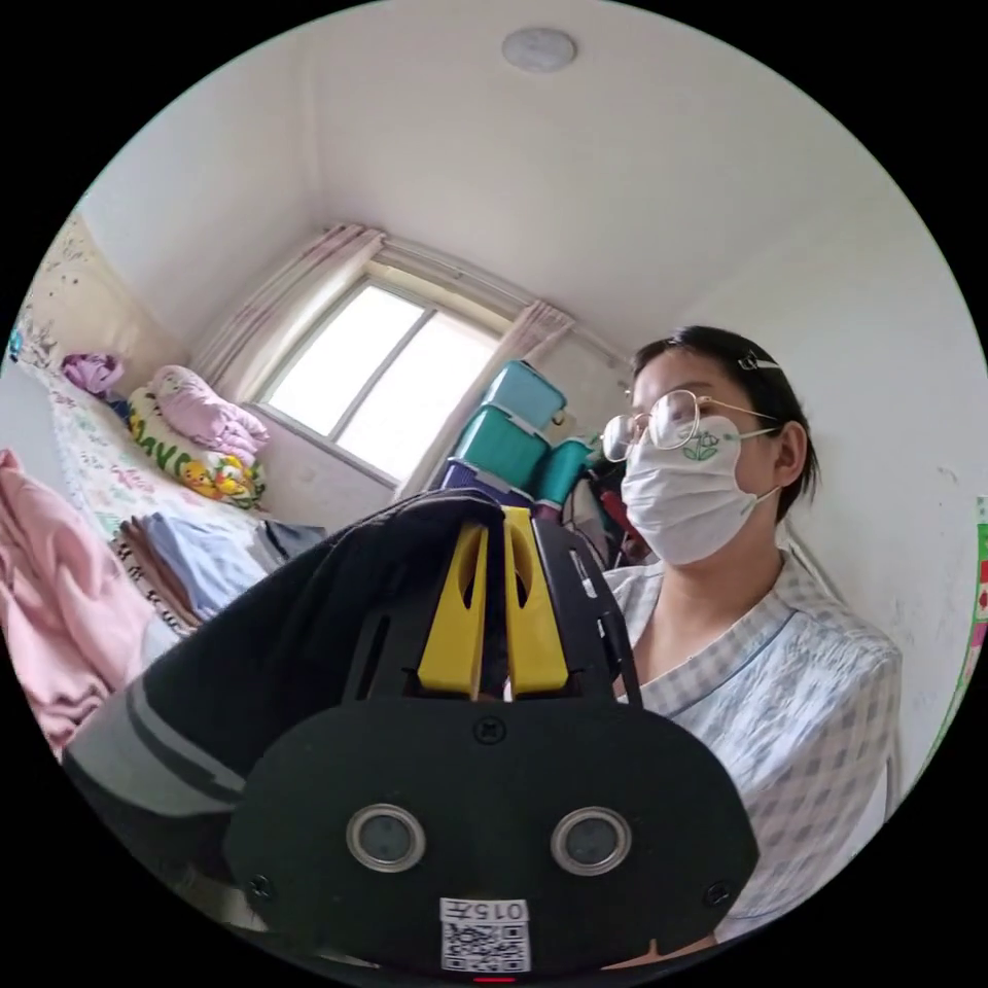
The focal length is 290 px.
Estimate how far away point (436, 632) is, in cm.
7.0
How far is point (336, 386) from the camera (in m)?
1.779
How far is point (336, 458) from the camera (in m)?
1.567
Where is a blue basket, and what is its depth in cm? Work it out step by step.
Location: (519, 389)
Edges: (497, 377), (551, 417)
Size in pixels = sqrt((551 - 497)^2 + (417 - 377)^2) = 67 px
Actual size: about 33.4 cm
Distance = focal length * actual size / size in pixels = 290 * 33.4 / 67 = 144.6 cm
